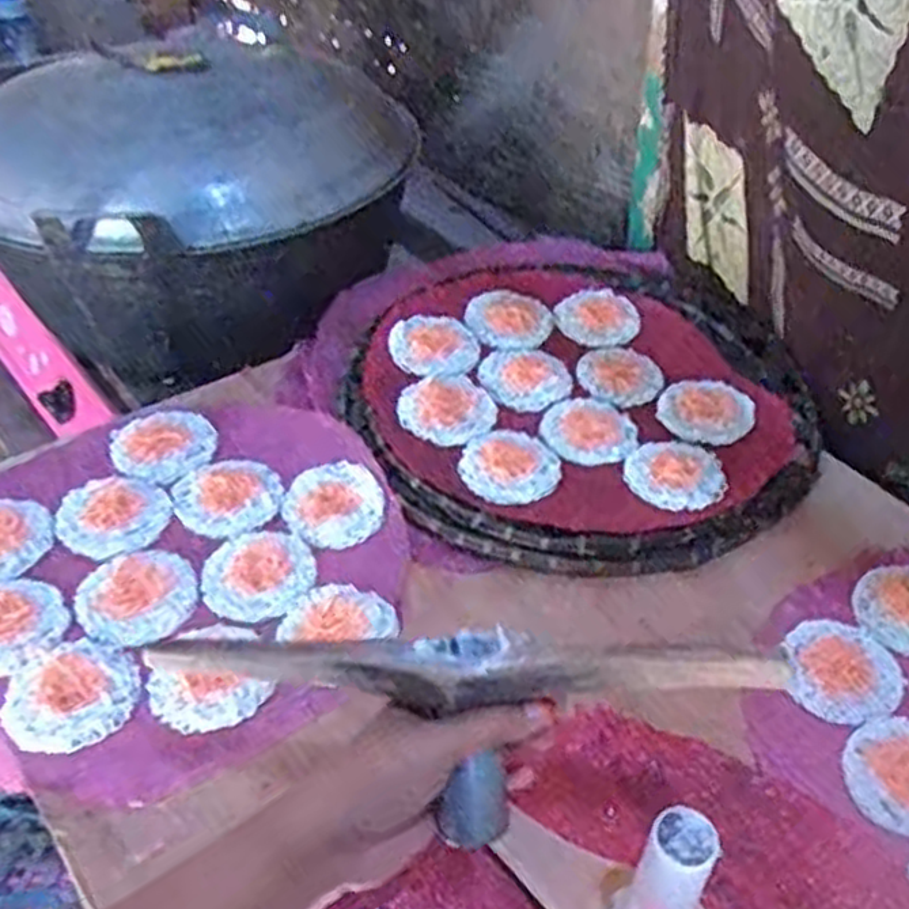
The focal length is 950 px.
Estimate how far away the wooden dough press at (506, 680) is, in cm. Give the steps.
Opposite edges: (144, 655), (788, 659)
Real span ≈ 30.3 cm
Span in pixels = √((788 - 144)² + (659 - 655)²) = 644 px
Depth = focal length × real span / span in pixels = 950 × 30.3 / 644 = 44.7 cm
